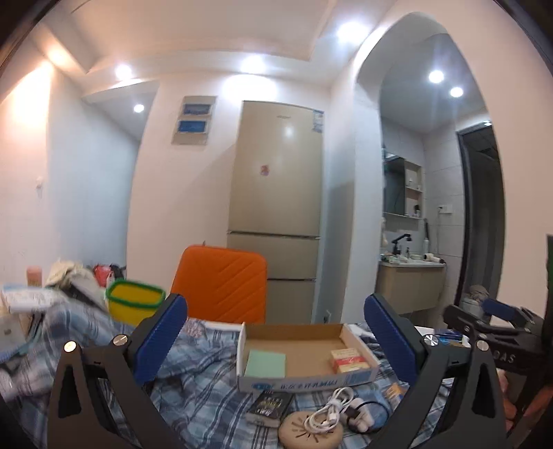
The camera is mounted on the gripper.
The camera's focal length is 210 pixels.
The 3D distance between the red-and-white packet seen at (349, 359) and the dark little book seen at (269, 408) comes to 0.19 meters.
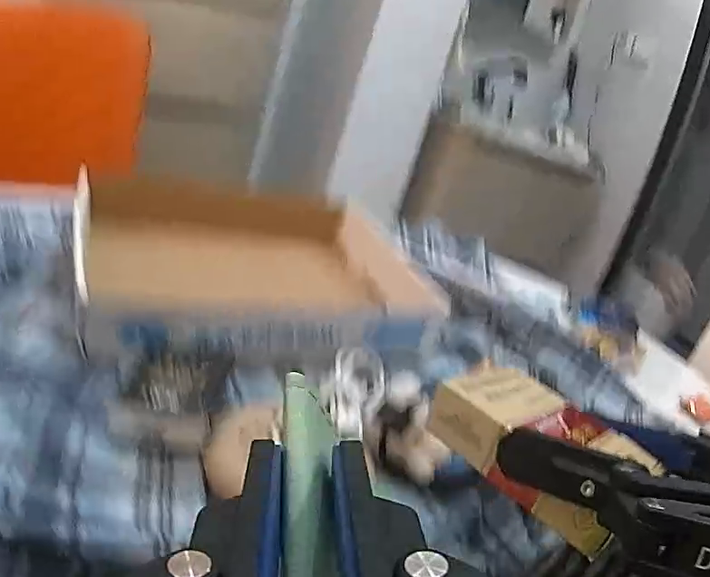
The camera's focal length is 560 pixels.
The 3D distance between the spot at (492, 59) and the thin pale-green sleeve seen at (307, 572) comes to 2.17 meters.
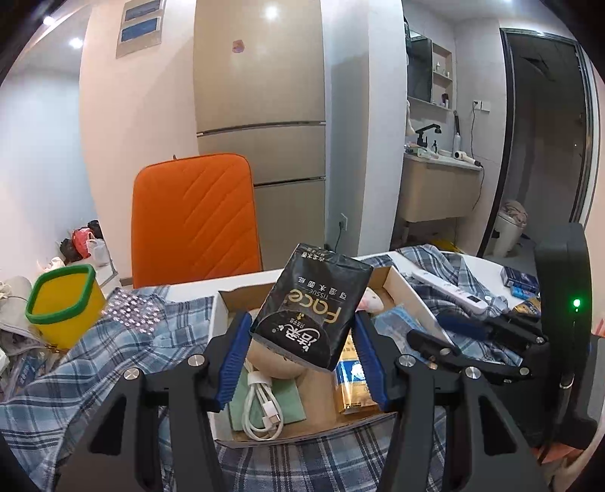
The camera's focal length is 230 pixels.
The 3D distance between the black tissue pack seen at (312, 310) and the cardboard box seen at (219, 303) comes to 0.18 meters.
